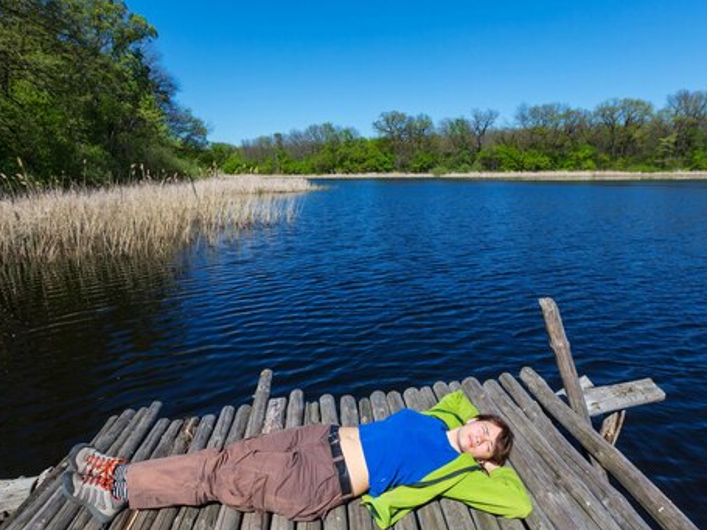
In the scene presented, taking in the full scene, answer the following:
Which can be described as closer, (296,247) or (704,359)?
(704,359)

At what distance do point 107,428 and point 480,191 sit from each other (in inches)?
1941

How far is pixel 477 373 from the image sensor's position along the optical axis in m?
6.94

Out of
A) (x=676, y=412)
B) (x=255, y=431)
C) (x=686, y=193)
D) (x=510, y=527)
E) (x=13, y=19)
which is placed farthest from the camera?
(x=686, y=193)

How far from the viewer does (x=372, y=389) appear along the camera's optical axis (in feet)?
21.5

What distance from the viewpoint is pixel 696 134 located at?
73.6 m

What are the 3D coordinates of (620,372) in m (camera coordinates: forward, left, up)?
(6.90, -4.77, -1.91)

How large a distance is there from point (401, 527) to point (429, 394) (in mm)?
2114

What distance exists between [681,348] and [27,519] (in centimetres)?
1013

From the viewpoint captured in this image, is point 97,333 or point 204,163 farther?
point 204,163

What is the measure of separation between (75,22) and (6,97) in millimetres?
4968

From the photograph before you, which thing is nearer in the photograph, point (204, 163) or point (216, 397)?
point (216, 397)

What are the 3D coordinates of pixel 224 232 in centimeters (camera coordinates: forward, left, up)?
(2138, 681, 176)

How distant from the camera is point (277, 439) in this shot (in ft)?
11.6

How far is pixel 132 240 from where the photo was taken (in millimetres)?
15958

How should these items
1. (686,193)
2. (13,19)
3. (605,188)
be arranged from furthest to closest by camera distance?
(605,188)
(686,193)
(13,19)

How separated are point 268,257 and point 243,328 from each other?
7238 mm

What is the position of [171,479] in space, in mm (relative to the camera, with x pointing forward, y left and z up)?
(3402, 1502, -1779)

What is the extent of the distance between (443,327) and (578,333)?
292 centimetres

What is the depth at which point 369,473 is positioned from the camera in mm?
3328

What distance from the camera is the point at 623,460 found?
3.63m

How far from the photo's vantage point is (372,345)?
26.5 ft

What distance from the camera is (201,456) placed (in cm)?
347
